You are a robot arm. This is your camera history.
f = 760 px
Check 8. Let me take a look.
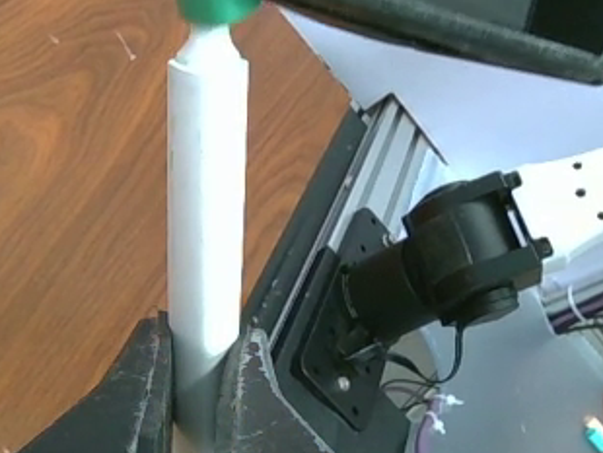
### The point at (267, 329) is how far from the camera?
Maybe 0.505 m.

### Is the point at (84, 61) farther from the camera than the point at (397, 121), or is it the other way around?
It would be the point at (397, 121).

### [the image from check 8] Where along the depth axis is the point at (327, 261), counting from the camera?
Depth: 0.577 m.

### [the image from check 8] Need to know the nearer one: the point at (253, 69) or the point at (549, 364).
The nearer one is the point at (253, 69).

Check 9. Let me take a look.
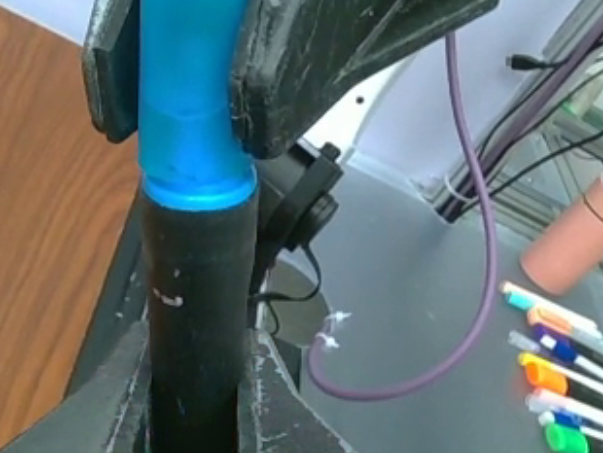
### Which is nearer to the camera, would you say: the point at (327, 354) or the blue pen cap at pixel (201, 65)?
The closer one is the blue pen cap at pixel (201, 65).

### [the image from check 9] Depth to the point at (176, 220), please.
Roughly 0.099 m.

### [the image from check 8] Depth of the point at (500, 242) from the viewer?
It's about 0.479 m away.

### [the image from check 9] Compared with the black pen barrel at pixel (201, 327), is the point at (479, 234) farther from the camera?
Yes

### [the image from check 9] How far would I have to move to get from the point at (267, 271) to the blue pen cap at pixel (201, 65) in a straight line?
I get 0.511 m.

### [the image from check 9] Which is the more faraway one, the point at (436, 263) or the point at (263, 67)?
The farther one is the point at (436, 263).

